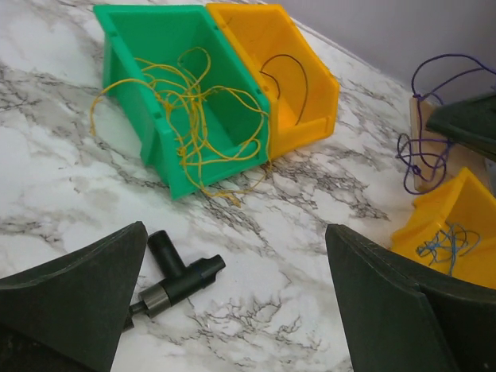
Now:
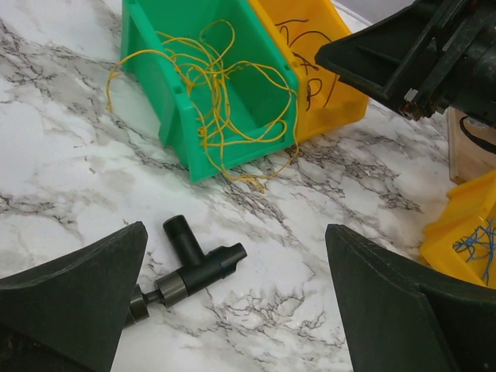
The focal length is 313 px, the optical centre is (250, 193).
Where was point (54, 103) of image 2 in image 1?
[39, 127]
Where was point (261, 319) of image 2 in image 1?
[241, 326]
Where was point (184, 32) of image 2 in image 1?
[162, 59]
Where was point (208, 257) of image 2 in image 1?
[189, 268]
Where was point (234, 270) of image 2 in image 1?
[213, 280]
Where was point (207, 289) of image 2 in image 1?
[188, 299]
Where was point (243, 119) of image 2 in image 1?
[220, 138]
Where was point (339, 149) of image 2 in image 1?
[311, 164]
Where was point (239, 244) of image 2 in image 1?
[218, 256]
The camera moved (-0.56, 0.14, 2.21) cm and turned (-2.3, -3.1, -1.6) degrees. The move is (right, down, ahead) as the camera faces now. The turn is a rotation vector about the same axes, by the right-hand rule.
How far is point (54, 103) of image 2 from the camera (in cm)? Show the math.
Match in image 1: (39, 127)
Lens distortion: small
Corrected for the turn = (39, 127) rotated by (2.3, 3.1, 1.6) degrees = (63, 111)
Parallax in x = 63 - 54 = 9 px, too small to triangulate
Estimated depth ≈ 27.6 cm
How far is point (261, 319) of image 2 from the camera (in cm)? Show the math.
Match in image 1: (241, 326)
Lens distortion: small
Corrected for the turn = (241, 326) rotated by (2.3, 3.1, 1.6) degrees = (254, 311)
Parallax in y = 311 - 319 = -8 px, too small to triangulate
Estimated depth ≈ 27.1 cm
